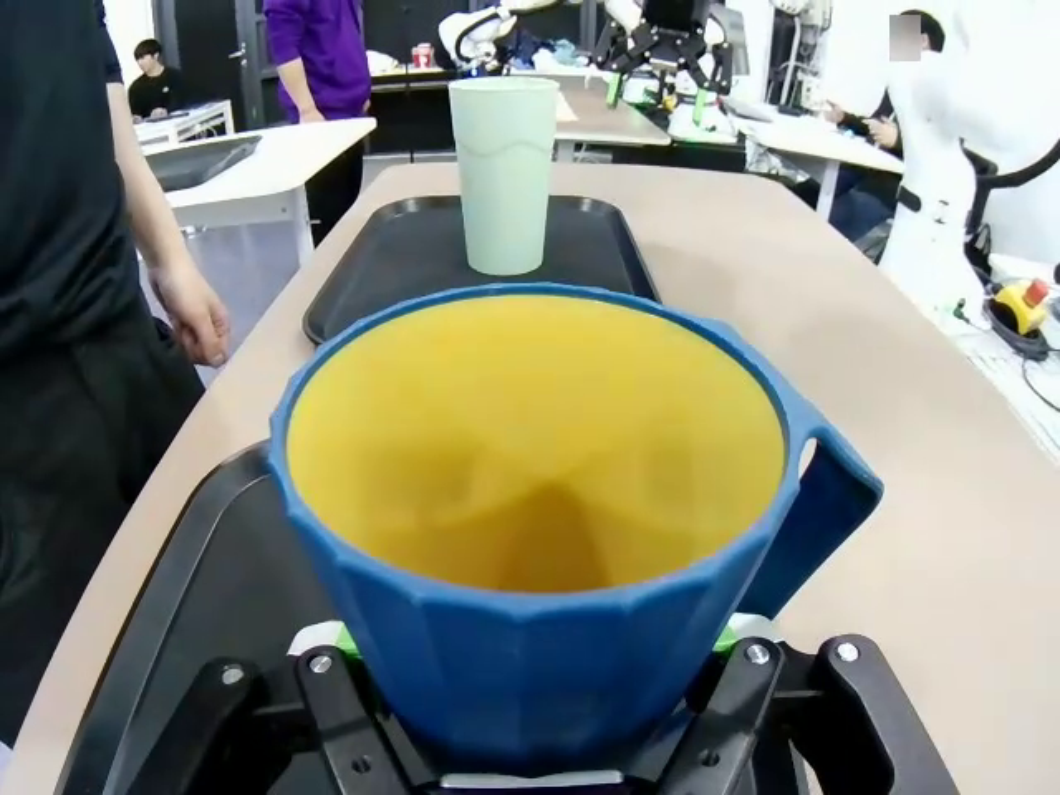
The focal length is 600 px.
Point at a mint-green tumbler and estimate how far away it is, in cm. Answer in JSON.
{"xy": [502, 115], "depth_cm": 41.3}
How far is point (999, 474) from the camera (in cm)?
30.5
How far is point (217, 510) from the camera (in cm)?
27.1
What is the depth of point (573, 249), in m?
0.549
